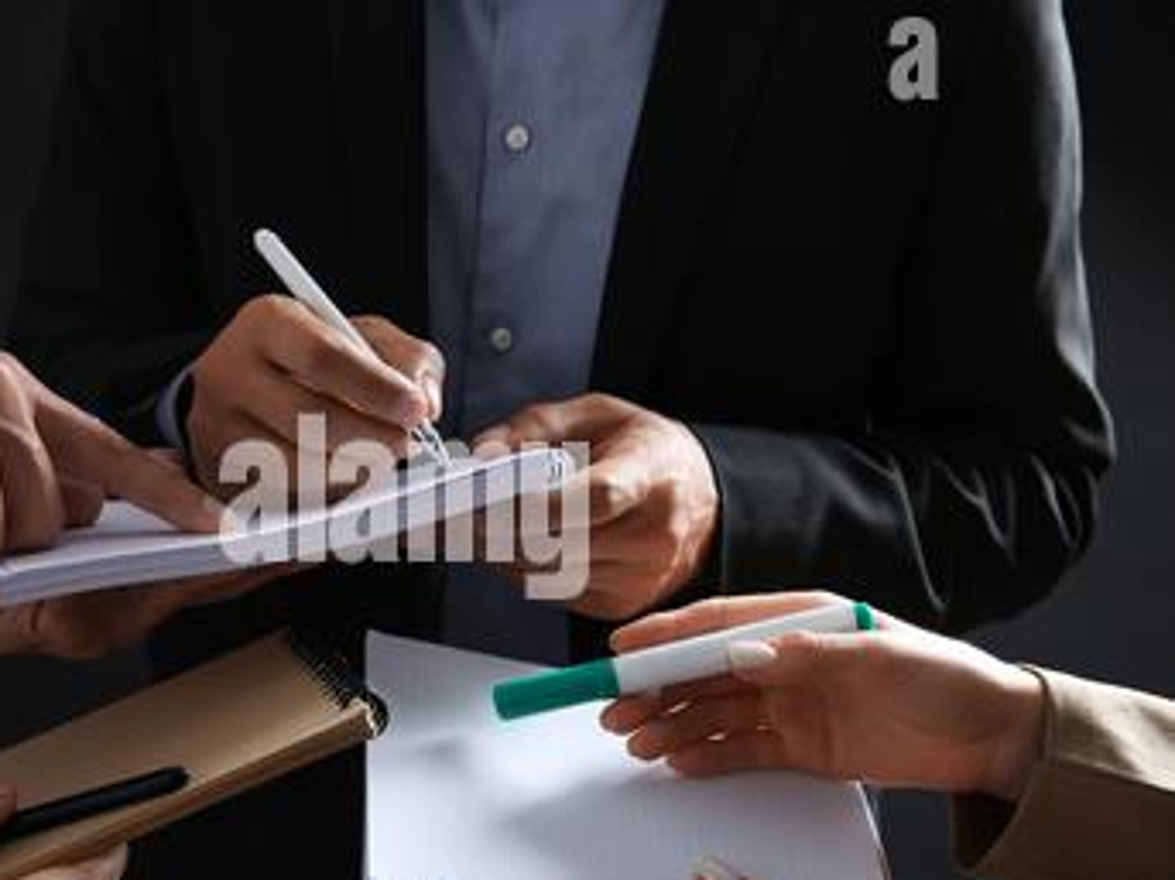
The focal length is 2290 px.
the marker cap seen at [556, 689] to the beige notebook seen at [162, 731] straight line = 12.1cm
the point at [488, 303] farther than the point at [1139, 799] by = 18.1cm
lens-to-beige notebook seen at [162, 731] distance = 70.2cm
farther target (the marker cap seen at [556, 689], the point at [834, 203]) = The point at [834, 203]
